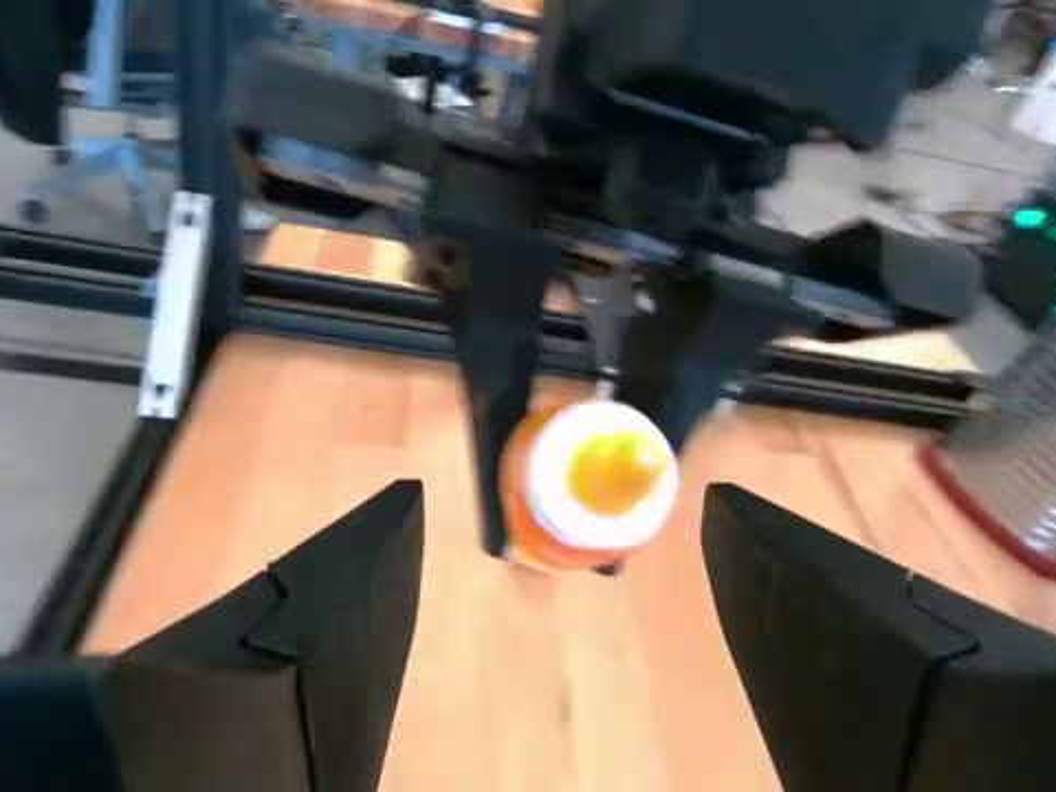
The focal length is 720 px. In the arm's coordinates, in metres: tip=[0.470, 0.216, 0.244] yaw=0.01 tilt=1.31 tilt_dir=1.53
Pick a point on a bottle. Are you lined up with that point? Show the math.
Bottle: pixel (586, 476)
Spot straight below the gripper: below the picture
Gap right in the picture ≈ 0.006 m
Gap up in the picture ≈ 0.020 m
Picture right, in the arm's axes = (cos(yaw), sin(yaw)) = (cos(0.01), sin(0.01)) = (1.000, 0.010)
Picture up, in the arm's axes = (-sin(yaw), cos(yaw)) = (-0.010, 1.000)
Move = gap right × picture right + gap up × picture up = 0.006 × (1.000, 0.010) + 0.020 × (-0.010, 1.000) = (0.006, 0.020) m
Target = tip + move = (0.470, 0.216) + (0.006, 0.020) = (0.476, 0.236) m
Distance to move = √(0.006² + 0.020²) = 0.021 m
Lined up (within 0.02 m)? 0.021 ≥ 0.02, so no
